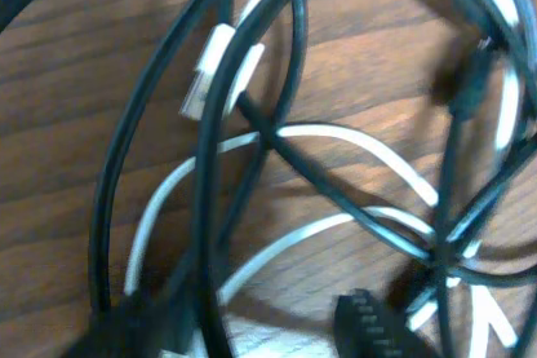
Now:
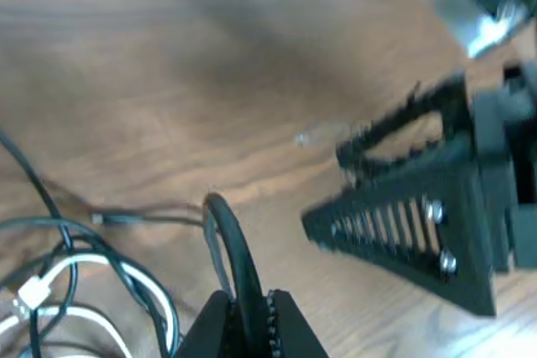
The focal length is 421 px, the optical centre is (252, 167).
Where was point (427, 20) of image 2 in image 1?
out of view
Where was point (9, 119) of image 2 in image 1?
out of view
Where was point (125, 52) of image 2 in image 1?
out of view
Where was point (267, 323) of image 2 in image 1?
on the gripper
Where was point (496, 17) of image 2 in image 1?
moved
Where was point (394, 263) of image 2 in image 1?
moved
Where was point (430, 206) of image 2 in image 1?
out of view
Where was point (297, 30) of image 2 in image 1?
out of view
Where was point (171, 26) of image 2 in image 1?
out of view
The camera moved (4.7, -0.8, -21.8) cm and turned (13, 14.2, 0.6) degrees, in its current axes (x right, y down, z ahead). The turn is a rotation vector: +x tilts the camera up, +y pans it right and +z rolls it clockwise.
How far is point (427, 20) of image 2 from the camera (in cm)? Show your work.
Match in image 1: out of view, so can't triangulate
Depth ≈ 61.5 cm
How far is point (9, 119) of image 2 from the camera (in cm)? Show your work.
Match in image 1: out of view, so can't triangulate
Depth ≈ 30.9 cm
